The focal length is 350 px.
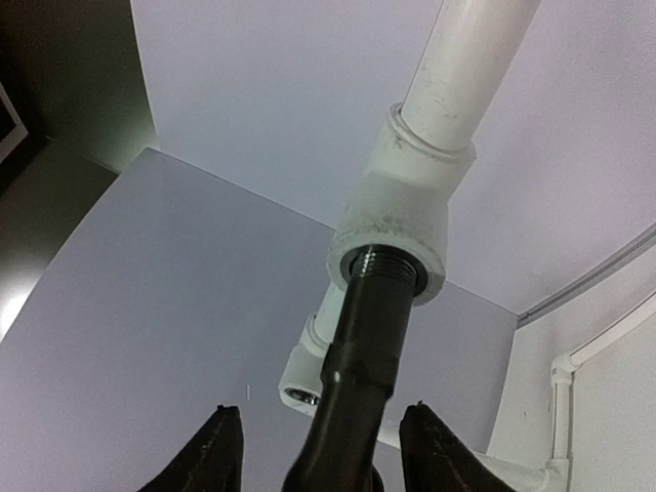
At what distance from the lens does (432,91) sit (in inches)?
3.85

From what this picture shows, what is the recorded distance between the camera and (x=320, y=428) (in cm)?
7.3

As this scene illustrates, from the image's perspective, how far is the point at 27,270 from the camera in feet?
3.146

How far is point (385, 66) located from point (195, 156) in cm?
51.0

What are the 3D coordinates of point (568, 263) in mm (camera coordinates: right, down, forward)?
(441, 31, 524)

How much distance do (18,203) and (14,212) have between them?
0.044 metres

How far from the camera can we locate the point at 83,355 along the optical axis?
0.552 m

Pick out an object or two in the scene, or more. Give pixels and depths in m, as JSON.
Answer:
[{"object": "black faucet", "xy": [364, 338], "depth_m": 0.085}, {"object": "tee fitting", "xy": [395, 220], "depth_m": 0.103}]

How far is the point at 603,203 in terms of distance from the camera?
1.323 feet

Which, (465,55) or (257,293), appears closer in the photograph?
(465,55)

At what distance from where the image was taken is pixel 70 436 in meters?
0.472

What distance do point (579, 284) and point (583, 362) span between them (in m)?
0.177

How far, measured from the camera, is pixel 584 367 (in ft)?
1.312

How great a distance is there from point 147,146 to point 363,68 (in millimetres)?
697

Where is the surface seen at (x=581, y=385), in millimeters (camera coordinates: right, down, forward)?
(378, 202, 388)

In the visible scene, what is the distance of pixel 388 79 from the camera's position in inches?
16.79

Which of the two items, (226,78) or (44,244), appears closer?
(226,78)

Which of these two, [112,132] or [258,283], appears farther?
[112,132]
